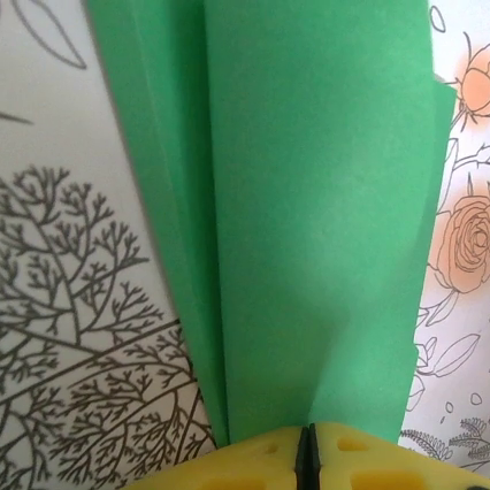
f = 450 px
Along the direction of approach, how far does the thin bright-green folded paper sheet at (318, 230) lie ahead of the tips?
Around 0.9cm forward.

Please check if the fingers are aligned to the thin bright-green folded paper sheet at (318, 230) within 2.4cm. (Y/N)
N

